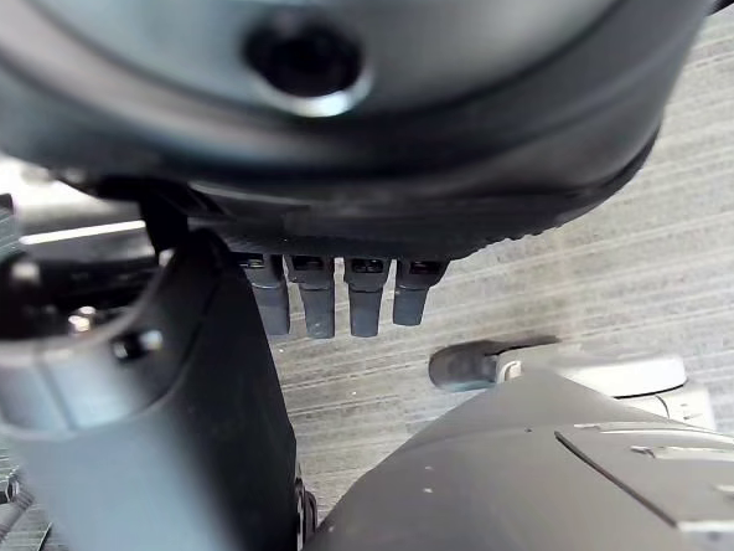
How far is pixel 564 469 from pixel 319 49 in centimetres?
10.2

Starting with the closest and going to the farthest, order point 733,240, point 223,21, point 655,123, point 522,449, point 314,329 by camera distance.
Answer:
point 223,21
point 655,123
point 522,449
point 314,329
point 733,240

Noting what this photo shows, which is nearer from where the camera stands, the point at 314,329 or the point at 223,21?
the point at 223,21

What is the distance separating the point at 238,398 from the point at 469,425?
0.10 meters

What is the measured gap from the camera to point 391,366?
2.083ft

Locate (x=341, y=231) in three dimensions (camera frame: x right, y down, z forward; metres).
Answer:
(-0.005, -0.008, 0.072)

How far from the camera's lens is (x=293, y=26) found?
41 mm

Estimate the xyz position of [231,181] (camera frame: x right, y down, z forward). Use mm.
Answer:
(-19, -13, 52)

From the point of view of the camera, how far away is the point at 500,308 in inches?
22.59

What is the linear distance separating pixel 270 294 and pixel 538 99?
0.351ft

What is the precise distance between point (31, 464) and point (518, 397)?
0.21m

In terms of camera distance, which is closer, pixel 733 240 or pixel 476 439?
pixel 476 439

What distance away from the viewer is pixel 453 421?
0.509ft

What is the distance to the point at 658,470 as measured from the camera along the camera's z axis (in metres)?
0.09

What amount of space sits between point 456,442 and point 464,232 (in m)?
0.06

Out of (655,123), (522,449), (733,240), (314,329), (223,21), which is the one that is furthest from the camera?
(733,240)

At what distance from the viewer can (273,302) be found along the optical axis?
0.453 feet

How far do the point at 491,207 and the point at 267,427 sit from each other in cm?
5.4

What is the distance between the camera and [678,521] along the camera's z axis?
0.218ft

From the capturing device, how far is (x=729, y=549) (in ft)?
0.20

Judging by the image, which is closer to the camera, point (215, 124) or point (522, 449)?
point (215, 124)

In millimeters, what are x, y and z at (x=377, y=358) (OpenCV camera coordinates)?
(18, 144, 641)

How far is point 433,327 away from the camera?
606mm
